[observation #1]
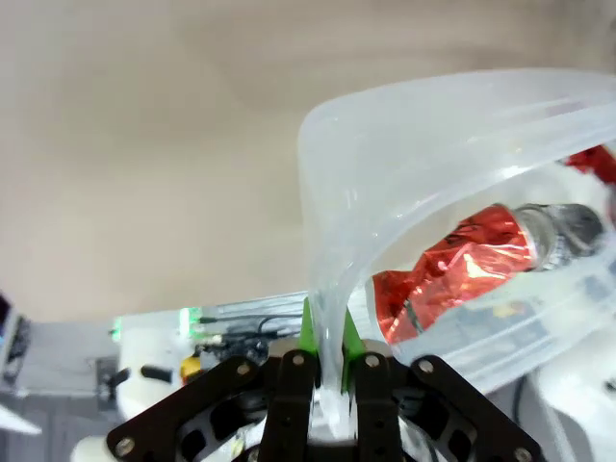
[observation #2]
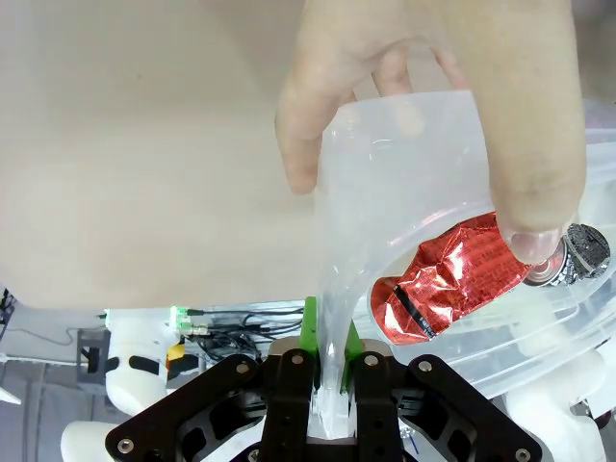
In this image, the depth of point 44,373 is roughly 247.8 cm.
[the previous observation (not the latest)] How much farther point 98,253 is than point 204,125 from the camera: 7.6 cm.
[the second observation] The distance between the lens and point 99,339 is 221.6 cm.
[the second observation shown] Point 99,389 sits 227.5 cm from the camera.
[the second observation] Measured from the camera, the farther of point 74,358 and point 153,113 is point 74,358.
